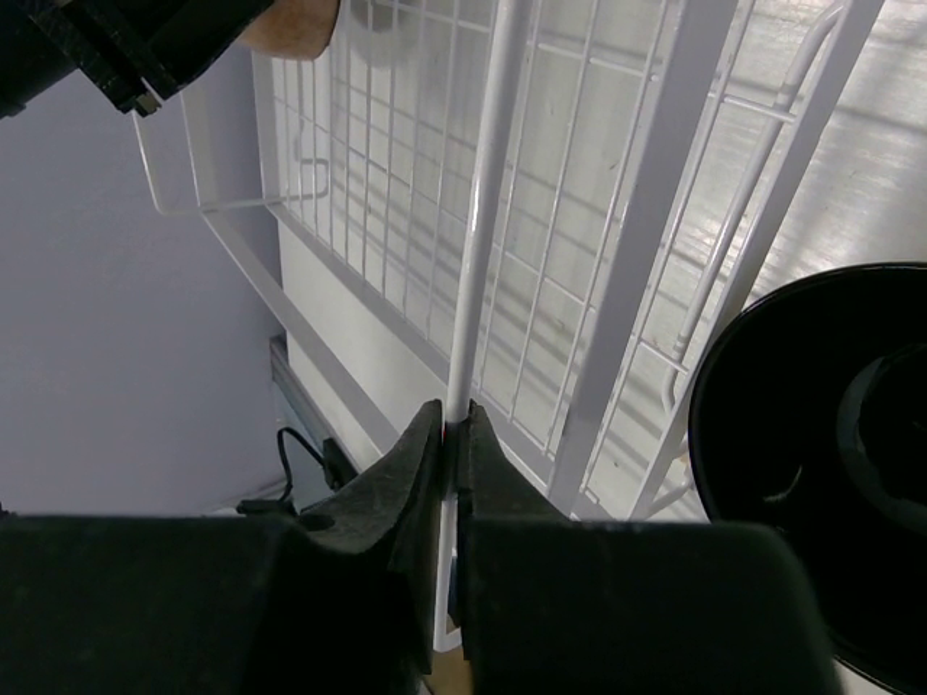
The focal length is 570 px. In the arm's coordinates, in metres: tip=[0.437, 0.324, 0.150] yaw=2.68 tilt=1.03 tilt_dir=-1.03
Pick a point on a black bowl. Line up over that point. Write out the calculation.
Black bowl: at (808, 426)
Spot straight below the gripper: (740, 316)
Gap right in the picture ≈ 0.043 m
Gap up in the picture ≈ -0.019 m
Picture right, in the arm's axes = (cos(yaw), sin(yaw)) = (cos(2.68), sin(2.68)) = (-0.895, 0.445)
Picture up, in the arm's axes = (-sin(yaw), cos(yaw)) = (-0.445, -0.895)
Move = gap right × picture right + gap up × picture up = 0.043 × (-0.895, 0.445) + (-0.019) × (-0.445, -0.895) = (-0.030, 0.036) m
New position = tip + move = (0.437, 0.324) + (-0.030, 0.036) = (0.407, 0.360) m
Length of the move = √((-0.030)² + 0.036²) = 0.047 m
Lined up to begin with (within 0.02 m)? 0.047 ≥ 0.02, so no
